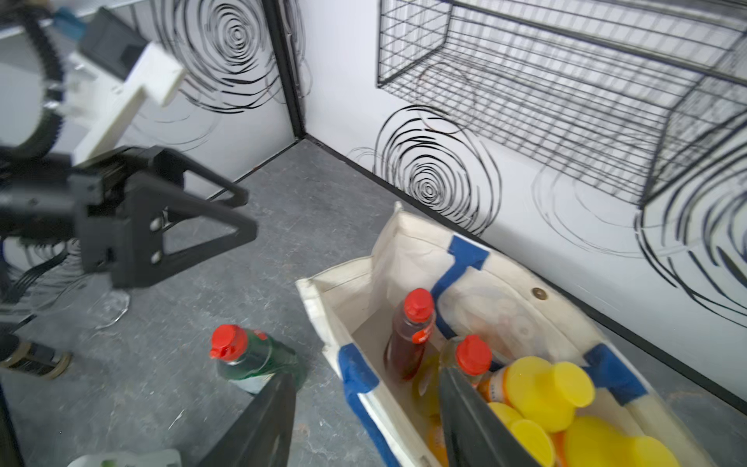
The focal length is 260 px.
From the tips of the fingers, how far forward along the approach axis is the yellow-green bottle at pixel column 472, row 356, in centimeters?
Roughly 10.3 cm.
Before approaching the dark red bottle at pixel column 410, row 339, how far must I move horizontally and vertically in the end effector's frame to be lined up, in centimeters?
To line the gripper up with the dark red bottle at pixel column 410, row 339 in its own frame, it should move 4.8 cm right and 13.9 cm down.
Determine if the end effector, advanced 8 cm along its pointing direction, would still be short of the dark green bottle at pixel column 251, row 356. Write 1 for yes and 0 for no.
1
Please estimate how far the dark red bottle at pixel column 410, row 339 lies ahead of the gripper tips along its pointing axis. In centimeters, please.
Something like 14.6 cm.
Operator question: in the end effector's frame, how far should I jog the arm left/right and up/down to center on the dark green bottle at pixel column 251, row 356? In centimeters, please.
It's 12.0 cm left and 13.9 cm down in the gripper's frame.
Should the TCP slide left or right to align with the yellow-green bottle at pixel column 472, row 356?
That's right.
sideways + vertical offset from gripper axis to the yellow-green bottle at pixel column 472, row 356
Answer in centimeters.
Move 9.5 cm right and 11.1 cm down.
